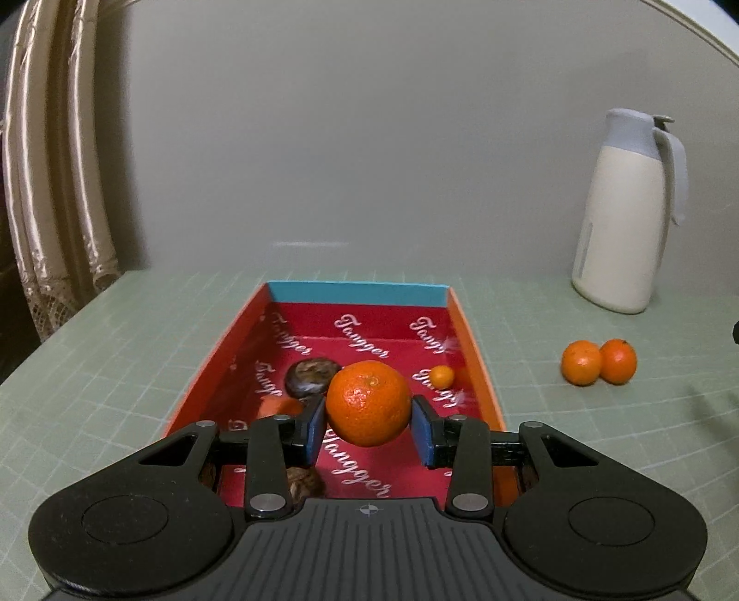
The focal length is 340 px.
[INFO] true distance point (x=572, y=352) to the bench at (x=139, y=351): 41 cm
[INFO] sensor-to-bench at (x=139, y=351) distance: 29 cm
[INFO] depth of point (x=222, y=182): 47 cm
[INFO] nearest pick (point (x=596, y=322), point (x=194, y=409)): point (x=194, y=409)
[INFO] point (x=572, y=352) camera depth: 26 cm
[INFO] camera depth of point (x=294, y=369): 24 cm
